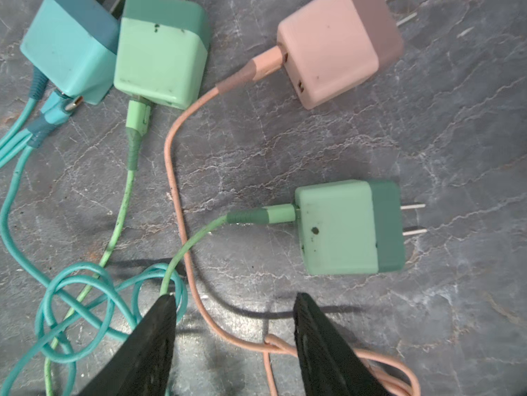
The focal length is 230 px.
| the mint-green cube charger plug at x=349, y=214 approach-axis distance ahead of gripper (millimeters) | 31 |
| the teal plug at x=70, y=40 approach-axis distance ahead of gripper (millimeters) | 77 |
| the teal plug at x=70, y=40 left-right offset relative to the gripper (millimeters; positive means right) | -88 |
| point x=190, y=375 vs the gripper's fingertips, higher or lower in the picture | lower |
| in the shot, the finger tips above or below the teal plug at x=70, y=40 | below |
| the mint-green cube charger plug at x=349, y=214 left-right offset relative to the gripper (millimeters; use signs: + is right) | +54 |
